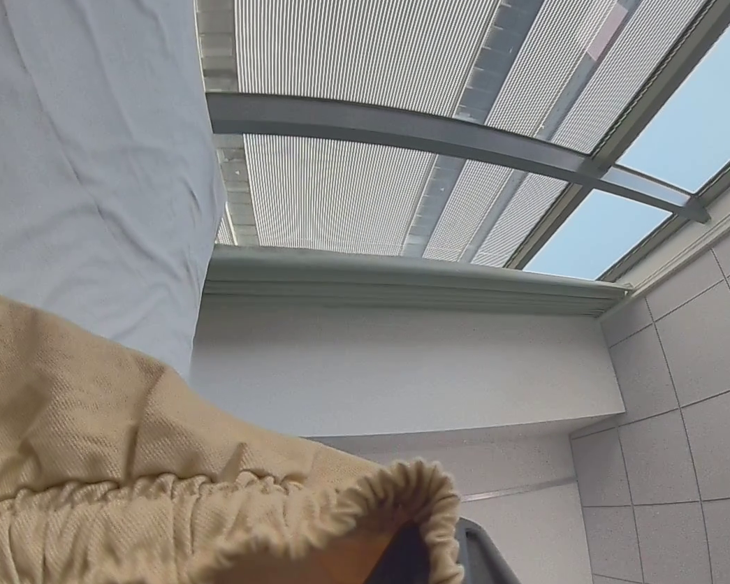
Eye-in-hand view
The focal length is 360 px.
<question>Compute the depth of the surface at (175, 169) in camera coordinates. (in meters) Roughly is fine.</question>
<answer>approximately 1.0 meters</answer>
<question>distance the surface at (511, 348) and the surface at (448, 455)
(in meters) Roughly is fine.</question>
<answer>approximately 1.0 meters</answer>
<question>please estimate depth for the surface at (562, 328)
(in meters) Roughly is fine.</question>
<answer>approximately 2.4 meters</answer>
